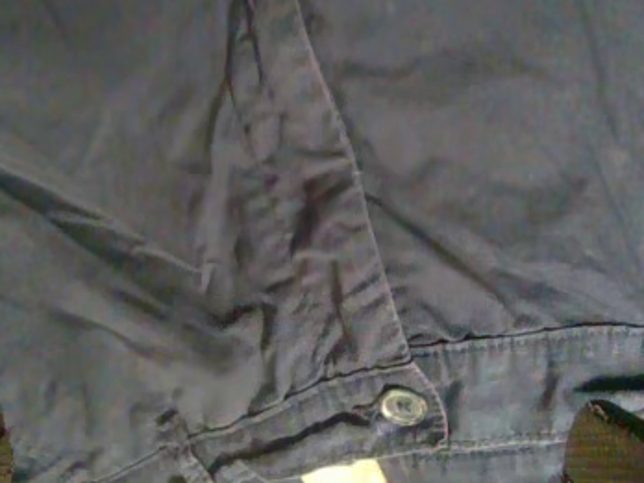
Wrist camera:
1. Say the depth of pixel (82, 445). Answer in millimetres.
278mm.
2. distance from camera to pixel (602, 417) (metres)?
0.091m.
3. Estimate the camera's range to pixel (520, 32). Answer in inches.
9.3in.
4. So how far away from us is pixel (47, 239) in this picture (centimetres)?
25.6cm.
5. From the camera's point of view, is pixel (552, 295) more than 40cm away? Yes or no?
No.
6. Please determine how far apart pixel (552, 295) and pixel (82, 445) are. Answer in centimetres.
22.1cm.
